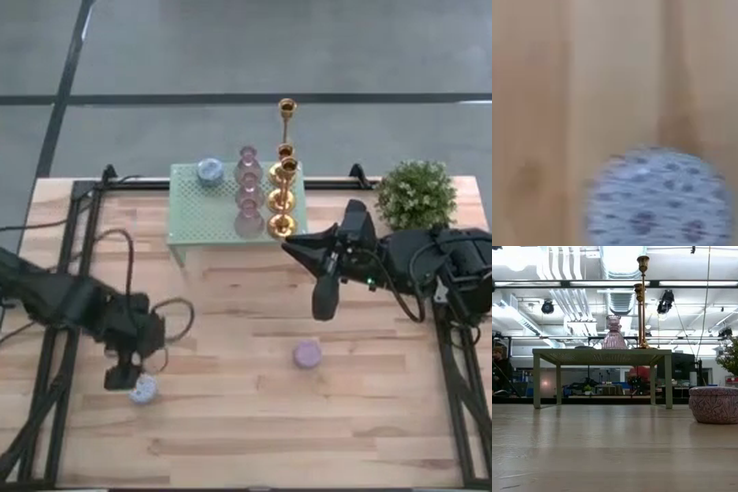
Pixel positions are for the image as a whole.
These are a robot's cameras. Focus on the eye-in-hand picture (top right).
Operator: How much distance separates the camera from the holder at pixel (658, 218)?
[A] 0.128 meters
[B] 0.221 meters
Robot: B
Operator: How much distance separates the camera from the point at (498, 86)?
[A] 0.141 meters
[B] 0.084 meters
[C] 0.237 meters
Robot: C
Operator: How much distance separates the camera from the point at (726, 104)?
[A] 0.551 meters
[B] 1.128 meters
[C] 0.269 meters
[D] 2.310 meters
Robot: C
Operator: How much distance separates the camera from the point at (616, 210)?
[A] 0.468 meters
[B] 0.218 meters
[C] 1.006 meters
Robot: B
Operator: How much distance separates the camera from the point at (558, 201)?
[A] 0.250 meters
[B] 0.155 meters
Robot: A
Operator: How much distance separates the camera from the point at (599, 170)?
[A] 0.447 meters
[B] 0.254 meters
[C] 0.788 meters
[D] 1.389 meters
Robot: B
